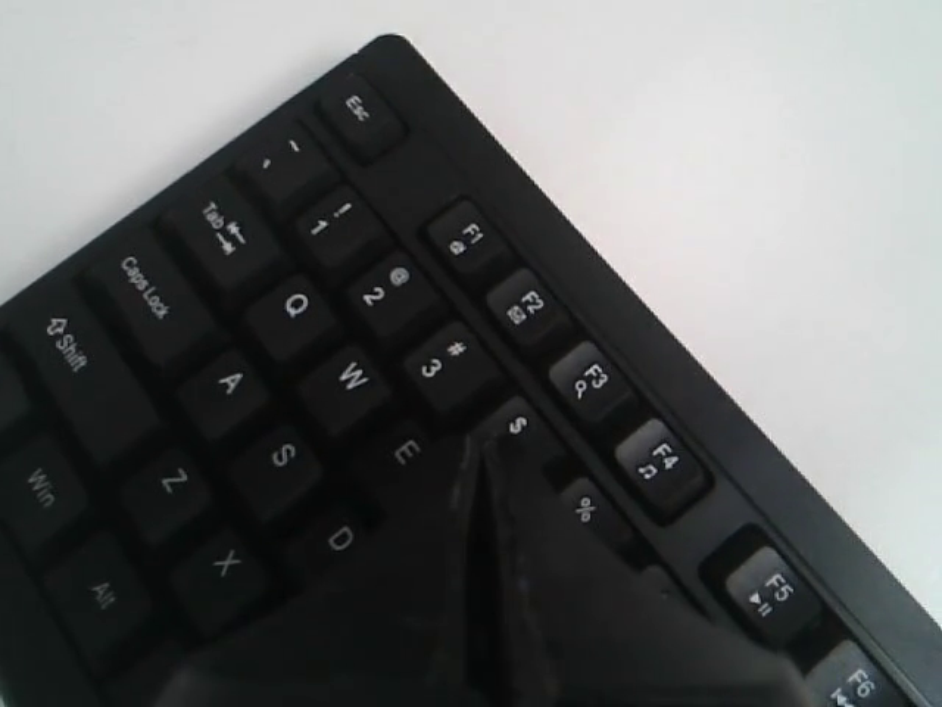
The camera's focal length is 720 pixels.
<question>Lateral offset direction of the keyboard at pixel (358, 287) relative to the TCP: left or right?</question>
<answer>left</answer>
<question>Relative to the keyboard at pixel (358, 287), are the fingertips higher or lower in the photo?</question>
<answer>lower</answer>
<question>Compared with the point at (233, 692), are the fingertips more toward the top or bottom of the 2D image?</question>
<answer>top</answer>
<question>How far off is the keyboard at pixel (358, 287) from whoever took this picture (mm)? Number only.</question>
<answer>145</answer>
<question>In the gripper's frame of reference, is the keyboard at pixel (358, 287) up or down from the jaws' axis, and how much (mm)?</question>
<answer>29 up</answer>
